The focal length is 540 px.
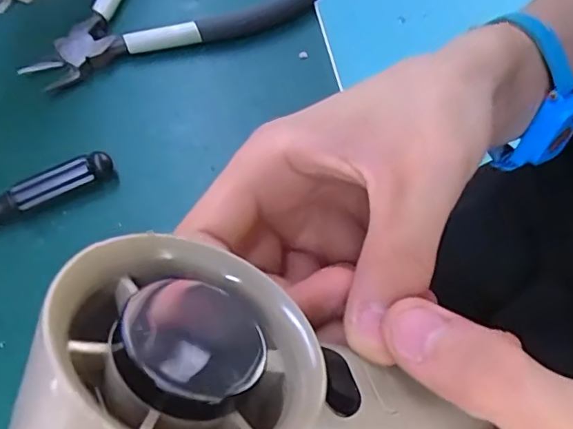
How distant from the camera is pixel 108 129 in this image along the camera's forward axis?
0.863 feet

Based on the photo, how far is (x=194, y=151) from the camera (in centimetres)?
25.1

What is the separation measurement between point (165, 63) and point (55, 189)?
8.9cm

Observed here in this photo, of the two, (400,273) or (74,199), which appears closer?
(400,273)

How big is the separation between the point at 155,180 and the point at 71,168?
0.118 ft

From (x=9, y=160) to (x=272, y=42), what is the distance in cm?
14.2

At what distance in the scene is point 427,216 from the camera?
6.04 inches

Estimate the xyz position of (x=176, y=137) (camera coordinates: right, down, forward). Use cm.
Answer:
(-5.2, -3.6, 25.5)

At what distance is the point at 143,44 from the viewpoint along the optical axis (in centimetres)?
27.5

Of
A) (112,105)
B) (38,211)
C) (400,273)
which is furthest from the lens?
(112,105)

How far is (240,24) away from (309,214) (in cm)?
12.9

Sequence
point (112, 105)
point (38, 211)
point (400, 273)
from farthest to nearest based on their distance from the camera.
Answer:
1. point (112, 105)
2. point (38, 211)
3. point (400, 273)

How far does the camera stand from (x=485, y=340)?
0.13 metres

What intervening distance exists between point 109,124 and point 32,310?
3.71 inches

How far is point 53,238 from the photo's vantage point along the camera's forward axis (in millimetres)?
241

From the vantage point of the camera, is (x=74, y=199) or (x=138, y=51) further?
(x=138, y=51)

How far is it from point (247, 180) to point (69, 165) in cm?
11.0

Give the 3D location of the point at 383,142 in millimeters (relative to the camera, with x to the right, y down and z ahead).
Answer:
(30, -22, 165)

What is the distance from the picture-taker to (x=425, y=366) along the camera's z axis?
0.13 meters

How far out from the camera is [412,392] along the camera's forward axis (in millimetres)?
143

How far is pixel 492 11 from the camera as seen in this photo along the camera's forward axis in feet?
6.13

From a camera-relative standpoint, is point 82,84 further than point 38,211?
Yes

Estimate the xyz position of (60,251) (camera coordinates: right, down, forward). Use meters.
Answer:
(-0.100, 0.017, 0.238)
